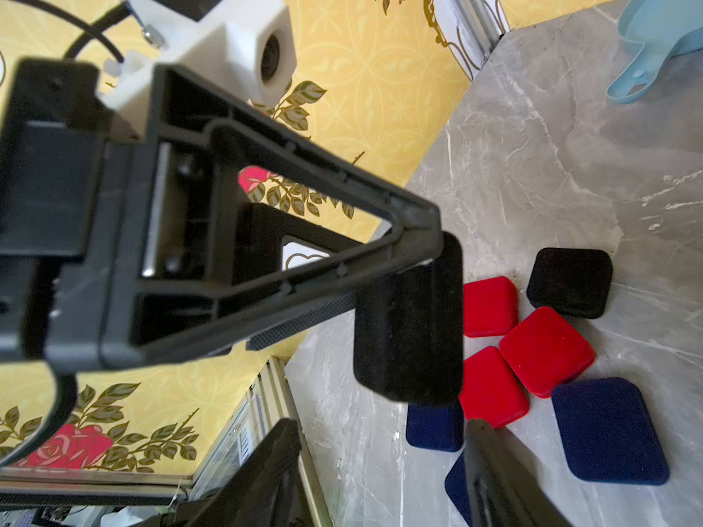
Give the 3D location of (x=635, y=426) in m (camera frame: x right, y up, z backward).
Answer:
(0.182, -0.098, -0.175)

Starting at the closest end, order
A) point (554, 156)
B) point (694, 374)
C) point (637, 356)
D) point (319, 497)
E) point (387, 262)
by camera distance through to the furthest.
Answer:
point (387, 262) → point (694, 374) → point (637, 356) → point (554, 156) → point (319, 497)

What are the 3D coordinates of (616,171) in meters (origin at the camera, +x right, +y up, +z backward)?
(0.264, 0.085, -0.274)

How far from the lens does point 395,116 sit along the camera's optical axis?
0.560 m

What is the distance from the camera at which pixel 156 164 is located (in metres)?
0.070

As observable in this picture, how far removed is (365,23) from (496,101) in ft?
0.803

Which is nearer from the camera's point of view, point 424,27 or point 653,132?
point 653,132

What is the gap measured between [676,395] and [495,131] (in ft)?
1.190

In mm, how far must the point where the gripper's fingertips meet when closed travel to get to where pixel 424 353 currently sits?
31

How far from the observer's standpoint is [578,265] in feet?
0.796

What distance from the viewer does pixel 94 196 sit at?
0.234 ft

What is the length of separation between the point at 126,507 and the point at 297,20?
2.710 feet

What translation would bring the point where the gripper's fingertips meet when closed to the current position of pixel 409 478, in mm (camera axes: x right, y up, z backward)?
(51, -152, -201)

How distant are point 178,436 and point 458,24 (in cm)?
91.0

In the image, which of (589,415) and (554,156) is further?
(554,156)

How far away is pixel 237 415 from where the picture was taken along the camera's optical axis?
0.612 m

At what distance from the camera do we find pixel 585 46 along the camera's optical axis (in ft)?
1.224

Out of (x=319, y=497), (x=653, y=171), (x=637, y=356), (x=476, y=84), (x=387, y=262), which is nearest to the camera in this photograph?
(x=387, y=262)

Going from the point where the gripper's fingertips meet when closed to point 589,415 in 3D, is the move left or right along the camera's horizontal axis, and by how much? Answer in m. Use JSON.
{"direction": "right", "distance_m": 0.158}

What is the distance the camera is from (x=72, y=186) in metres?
0.071

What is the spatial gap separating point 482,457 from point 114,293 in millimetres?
92

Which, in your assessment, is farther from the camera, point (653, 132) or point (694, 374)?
point (653, 132)

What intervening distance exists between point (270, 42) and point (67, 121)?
0.091 m

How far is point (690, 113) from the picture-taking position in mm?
247

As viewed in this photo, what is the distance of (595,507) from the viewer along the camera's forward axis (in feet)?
0.616

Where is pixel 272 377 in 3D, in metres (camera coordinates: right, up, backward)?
(-0.147, -0.203, -0.578)

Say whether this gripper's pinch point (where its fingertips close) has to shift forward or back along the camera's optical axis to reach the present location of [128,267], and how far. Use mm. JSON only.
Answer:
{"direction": "back", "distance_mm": 29}
